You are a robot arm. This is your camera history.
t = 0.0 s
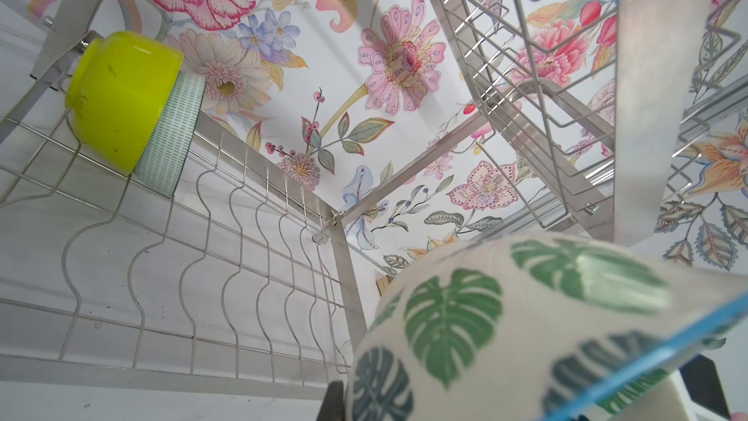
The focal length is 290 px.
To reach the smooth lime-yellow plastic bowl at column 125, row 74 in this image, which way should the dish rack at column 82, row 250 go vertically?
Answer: up
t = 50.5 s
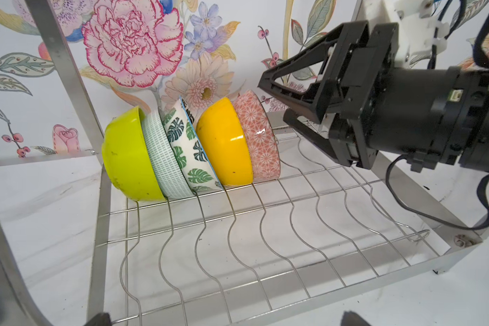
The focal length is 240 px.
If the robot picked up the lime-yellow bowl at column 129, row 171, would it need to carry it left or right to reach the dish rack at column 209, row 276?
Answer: right
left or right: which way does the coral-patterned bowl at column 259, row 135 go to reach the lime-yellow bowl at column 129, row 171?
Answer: left
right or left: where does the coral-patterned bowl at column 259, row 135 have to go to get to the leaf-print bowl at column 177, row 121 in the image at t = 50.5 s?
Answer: left
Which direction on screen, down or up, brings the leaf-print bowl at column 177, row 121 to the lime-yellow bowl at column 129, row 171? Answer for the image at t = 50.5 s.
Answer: down
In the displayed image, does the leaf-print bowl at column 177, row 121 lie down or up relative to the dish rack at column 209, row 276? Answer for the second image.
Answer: up
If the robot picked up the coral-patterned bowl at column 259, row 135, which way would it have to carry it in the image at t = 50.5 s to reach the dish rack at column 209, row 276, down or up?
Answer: down
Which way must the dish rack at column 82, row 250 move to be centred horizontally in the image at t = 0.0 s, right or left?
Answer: right
